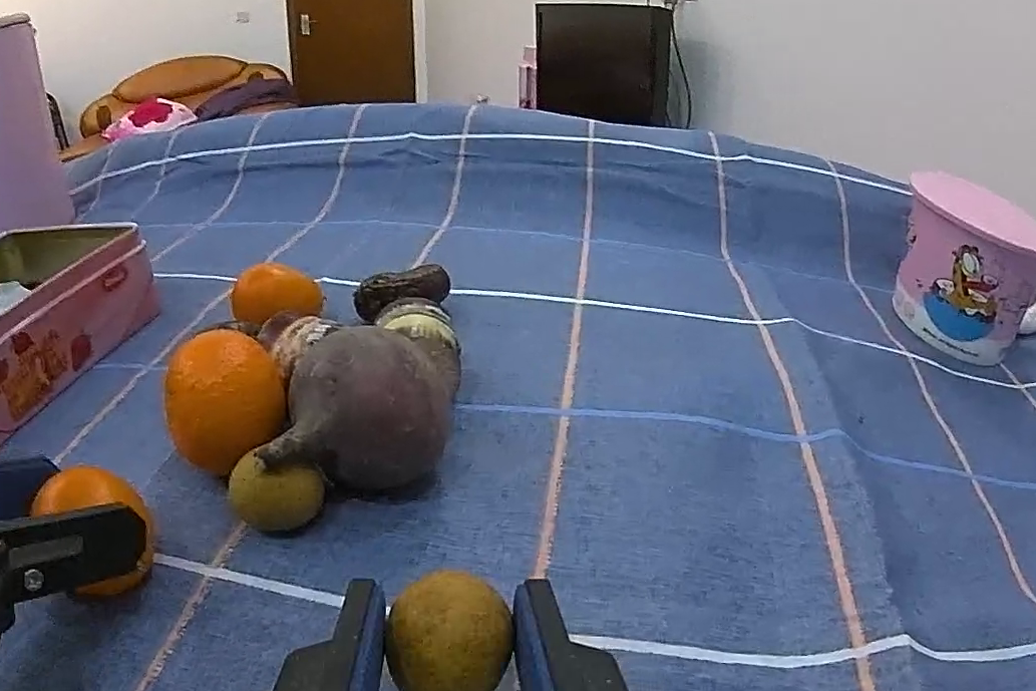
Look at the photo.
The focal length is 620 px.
> The small yellow-green round fruit at (277, 500) — how wide is it in reality?
A. 1.8 inches
B. 1.1 inches
C. 5.1 inches
D. 3.0 inches
B.
> How far does the small yellow-green round fruit at (277, 500) lie from the point of view of this shot?
A. 11.9 inches
B. 6.5 inches
C. 2.0 inches
D. 3.6 inches
B.
